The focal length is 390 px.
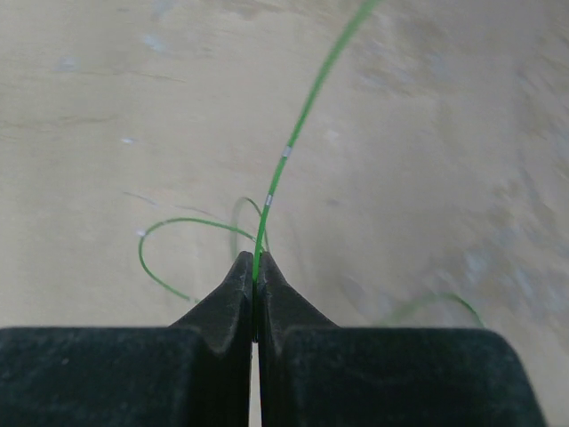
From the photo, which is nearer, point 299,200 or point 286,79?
point 299,200

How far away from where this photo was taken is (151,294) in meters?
0.251

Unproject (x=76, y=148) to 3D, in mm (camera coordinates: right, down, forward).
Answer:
(-153, -48, 274)

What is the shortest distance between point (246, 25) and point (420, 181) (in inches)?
7.34

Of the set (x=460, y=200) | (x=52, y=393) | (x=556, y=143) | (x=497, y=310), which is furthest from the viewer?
(x=556, y=143)

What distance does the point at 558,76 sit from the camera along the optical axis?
330 millimetres

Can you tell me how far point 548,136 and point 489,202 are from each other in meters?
0.078

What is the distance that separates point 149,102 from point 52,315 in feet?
0.546

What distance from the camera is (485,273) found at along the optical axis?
278 millimetres

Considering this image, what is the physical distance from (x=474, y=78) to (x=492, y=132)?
0.159 feet

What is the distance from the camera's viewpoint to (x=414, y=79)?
0.316m

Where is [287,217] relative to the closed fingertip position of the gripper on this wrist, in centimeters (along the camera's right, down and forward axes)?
(1.3, -1.5, 12.6)

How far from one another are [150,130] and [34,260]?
12.2cm

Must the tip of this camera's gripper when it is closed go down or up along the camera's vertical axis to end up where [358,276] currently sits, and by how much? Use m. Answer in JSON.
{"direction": "down", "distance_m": 0.025}

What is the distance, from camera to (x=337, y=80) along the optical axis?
309mm

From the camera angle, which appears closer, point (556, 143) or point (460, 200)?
point (460, 200)

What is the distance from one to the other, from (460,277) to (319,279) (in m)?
0.099

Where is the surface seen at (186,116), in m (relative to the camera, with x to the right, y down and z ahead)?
(-0.075, -0.073, 0.289)

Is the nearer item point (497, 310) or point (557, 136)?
point (497, 310)

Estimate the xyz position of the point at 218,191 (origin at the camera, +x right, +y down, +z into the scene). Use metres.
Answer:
(-0.048, -0.016, 0.275)

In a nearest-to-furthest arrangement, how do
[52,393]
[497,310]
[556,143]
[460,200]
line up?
[52,393] → [497,310] → [460,200] → [556,143]

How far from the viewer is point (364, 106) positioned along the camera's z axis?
30.5cm

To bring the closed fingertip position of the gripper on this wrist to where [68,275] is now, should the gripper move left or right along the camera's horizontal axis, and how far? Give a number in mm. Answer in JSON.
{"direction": "left", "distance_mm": 134}

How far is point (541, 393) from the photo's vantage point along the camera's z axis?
0.259 m

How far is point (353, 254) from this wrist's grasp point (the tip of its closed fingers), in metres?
0.137

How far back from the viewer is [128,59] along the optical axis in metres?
0.298

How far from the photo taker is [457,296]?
27.1cm
